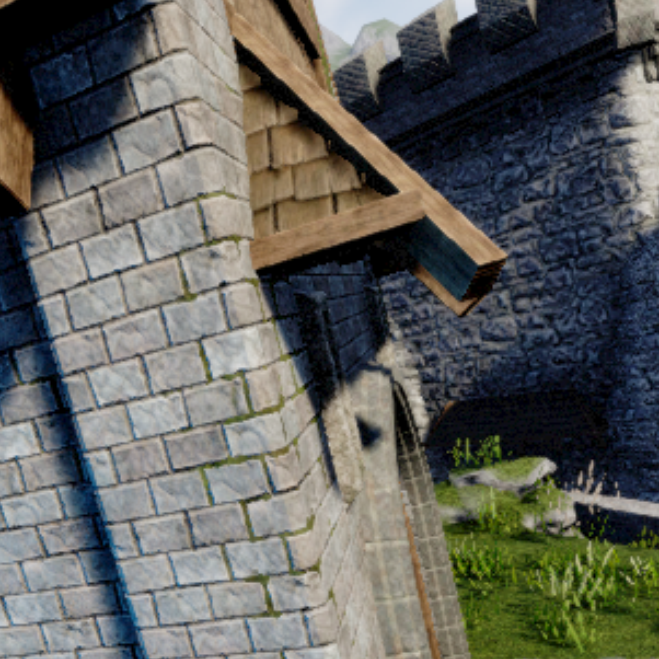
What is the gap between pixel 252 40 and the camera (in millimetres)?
3958

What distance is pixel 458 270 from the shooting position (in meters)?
3.02

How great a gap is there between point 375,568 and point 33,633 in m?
2.21

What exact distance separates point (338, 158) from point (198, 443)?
4.73ft

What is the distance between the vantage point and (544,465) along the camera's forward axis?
13.3 m

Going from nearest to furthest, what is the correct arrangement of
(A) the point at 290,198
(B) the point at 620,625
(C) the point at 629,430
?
1. (A) the point at 290,198
2. (B) the point at 620,625
3. (C) the point at 629,430

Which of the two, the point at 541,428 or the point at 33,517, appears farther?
the point at 541,428

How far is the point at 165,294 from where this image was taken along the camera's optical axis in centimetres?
306

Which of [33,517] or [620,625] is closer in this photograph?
[33,517]

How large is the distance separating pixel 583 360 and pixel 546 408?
177 centimetres

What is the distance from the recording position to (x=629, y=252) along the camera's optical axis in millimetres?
22099

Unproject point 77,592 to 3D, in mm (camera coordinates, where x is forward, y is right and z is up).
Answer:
(3455, -1356, -1414)

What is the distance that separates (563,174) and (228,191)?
21197mm

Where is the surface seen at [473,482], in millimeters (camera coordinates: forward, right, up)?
(13940, 2717, -3028)

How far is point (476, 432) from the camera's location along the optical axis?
2477cm

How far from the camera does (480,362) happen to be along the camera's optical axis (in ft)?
82.7

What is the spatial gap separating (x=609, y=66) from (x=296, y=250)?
2095cm

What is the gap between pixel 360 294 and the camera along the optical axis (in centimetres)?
742

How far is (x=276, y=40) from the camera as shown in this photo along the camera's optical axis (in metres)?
6.13

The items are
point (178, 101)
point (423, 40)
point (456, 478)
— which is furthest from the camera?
point (423, 40)

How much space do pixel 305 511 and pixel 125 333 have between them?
3.75 feet

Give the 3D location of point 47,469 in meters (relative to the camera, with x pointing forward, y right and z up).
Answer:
(3.44, -1.48, -0.72)
